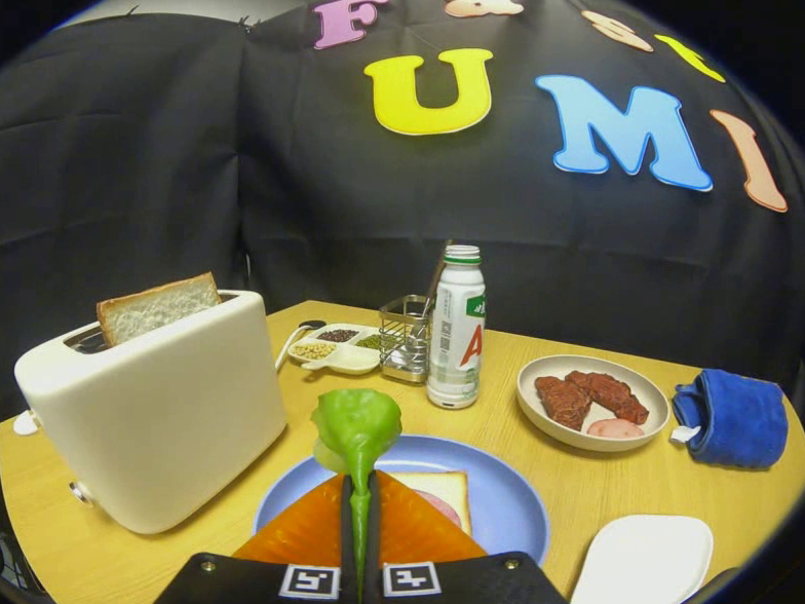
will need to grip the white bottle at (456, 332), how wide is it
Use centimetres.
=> Approximately 5.8cm.
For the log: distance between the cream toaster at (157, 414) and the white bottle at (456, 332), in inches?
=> They're about 11.3in apart.
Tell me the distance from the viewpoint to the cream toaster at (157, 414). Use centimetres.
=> The camera is 18.3cm from the cream toaster at (157, 414).
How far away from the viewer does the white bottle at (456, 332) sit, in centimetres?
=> Roughly 33.4cm.
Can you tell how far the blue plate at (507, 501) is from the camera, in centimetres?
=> About 21.0cm.
